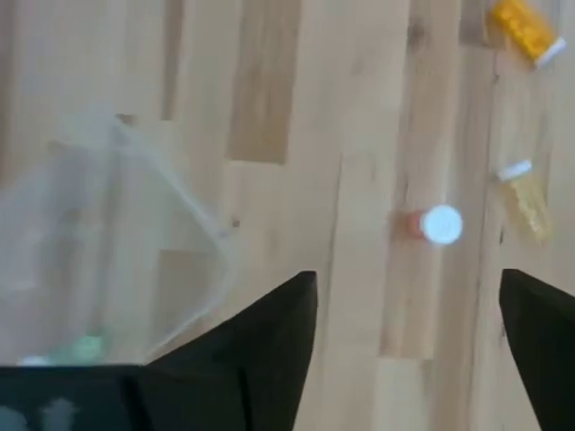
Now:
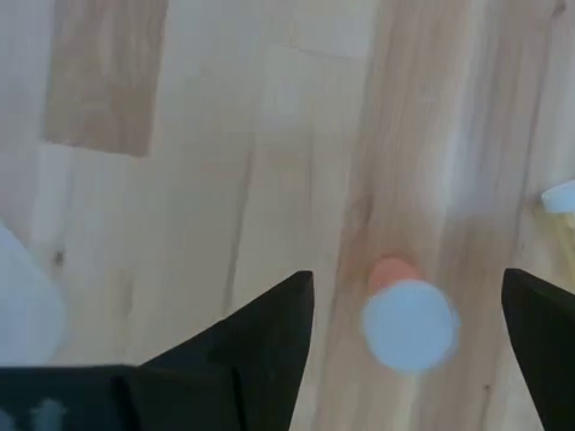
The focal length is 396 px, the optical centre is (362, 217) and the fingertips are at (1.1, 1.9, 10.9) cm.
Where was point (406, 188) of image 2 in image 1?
[425, 176]
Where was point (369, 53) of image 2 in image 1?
[401, 105]
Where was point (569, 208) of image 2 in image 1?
[510, 177]
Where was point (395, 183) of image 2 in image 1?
[419, 174]
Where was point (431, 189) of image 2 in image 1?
[438, 175]
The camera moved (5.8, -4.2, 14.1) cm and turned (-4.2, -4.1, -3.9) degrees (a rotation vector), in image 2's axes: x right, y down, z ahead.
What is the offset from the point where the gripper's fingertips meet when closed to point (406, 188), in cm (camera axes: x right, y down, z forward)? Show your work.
In image 1: (425, 176)
Lens distortion: small
Without the rotation = (425, 176) rotated by (4.2, 4.1, 3.9) degrees = (459, 151)
Disparity in x = 459 − 406 = 53 px
Pixels from centre = 459 − 362 = 97 px
Depth = (focal length × move right − pixels from centre × move ahead) / disparity = (396 × 5.8 − 97 × 14.1) / 53 = (2296.8 − 1367.7) / 53 = 929.1 / 53 = 17.5 cm
Right of the camera = (x − centre x) × depth / focal length = (406 − 362) × 17.5 / 396 = 1.9 cm
Down from the camera = (y − centre y) × depth / focal length = (188 − 217) × 17.5 / 396 = -1.3 cm
Offset = (right, down, depth) − fingertips = (1.9, -1.3, 17.5) − (1.1, 1.9, 10.9) = (0.8, -3.2, 6.6) cm
Between the fingers? no
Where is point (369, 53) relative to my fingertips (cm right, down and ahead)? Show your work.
In image 1: (401, 105)
Lens distortion: small
Without the rotation = (401, 105) rotated by (4.2, 4.1, 3.9) degrees = (440, 76)
Disparity in x = 440 − 369 = 71 px
Pixels from centre = 440 − 362 = 78 px
Depth = (focal length × move right − pixels from centre × move ahead) / disparity = (396 × 5.8 − 78 × 14.1) / 71 = (2296.8 − 1099.8) / 71 = 1197 / 71 = 16.9 cm
Right of the camera = (x − centre x) × depth / focal length = (369 − 362) × 16.9 / 396 = 0.3 cm
Down from the camera = (y − centre y) × depth / focal length = (53 − 217) × 16.9 / 396 = -7.0 cm
Offset = (right, down, depth) − fingertips = (0.3, -7.0, 16.9) − (1.1, 1.9, 10.9) = (-0.8, -8.9, 6.0) cm
Between the fingers? no
